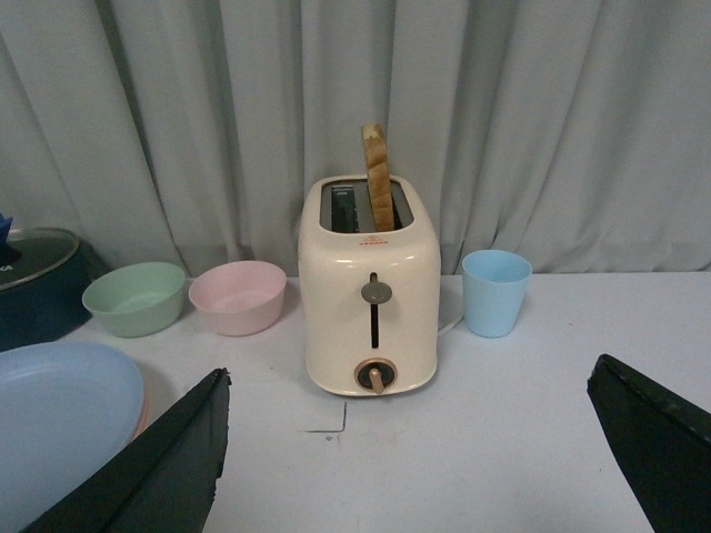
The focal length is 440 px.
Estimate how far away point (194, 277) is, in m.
0.64
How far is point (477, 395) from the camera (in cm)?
43.6
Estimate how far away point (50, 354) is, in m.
0.46
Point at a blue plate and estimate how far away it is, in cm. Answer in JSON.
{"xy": [70, 394], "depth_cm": 43.8}
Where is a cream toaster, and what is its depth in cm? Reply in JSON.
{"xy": [369, 282], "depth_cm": 35.2}
